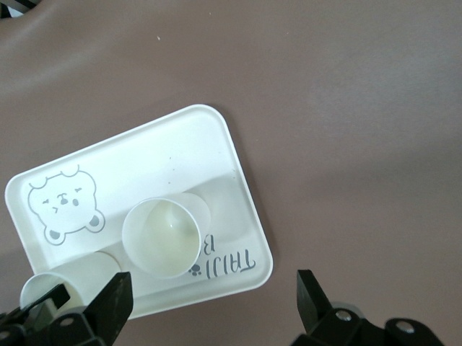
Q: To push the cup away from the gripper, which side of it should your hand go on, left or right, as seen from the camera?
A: Right.
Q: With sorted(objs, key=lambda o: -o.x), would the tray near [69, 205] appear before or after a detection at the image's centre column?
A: After.
